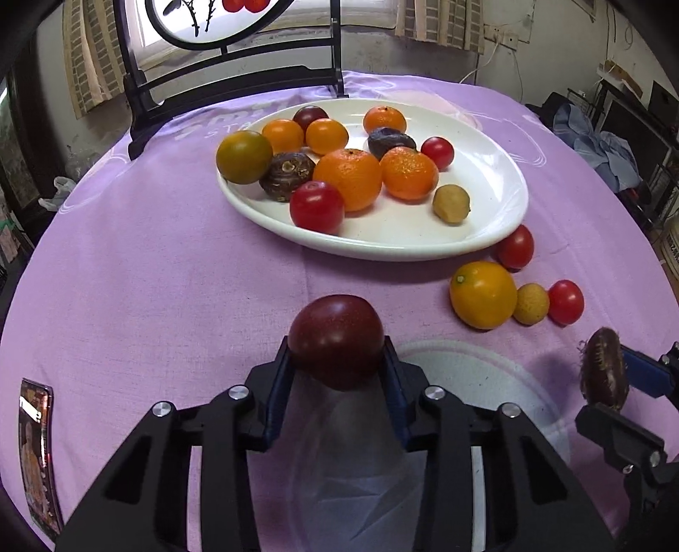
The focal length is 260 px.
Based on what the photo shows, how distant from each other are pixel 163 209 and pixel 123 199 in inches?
3.41

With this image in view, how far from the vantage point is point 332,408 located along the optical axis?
0.369 ft

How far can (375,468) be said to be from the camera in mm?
95

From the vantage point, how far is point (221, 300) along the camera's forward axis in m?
0.146

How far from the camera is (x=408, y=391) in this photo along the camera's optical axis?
0.080 meters

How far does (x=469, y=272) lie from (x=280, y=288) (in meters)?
0.104

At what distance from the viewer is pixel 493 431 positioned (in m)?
0.061

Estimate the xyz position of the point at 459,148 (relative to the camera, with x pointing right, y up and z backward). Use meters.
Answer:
(0.133, 0.141, -0.231)

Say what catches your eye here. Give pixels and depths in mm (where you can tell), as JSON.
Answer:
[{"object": "dark red tomato", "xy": [336, 340], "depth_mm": 95}, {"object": "card", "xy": [36, 450]}, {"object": "white plate", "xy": [488, 200], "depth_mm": 181}]

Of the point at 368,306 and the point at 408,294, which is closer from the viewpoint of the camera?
the point at 368,306

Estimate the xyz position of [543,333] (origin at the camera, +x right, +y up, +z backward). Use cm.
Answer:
(13.4, -3.5, -12.6)

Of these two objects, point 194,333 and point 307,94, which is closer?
point 194,333

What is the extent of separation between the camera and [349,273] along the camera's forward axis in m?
0.154

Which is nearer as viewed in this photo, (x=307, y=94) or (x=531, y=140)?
(x=531, y=140)

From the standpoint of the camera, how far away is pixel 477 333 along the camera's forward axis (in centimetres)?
13.0

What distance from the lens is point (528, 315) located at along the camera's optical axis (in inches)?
4.79

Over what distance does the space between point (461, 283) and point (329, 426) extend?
94mm

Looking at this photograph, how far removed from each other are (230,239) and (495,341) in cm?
18.3
